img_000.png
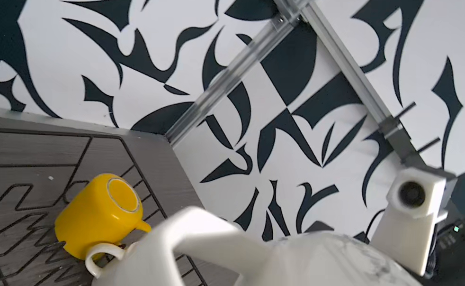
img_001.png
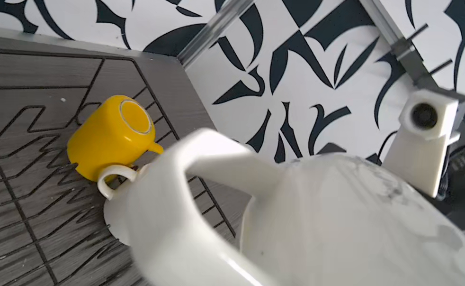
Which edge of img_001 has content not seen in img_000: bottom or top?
bottom
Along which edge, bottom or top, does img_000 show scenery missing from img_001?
top
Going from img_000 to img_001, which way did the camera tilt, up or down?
down
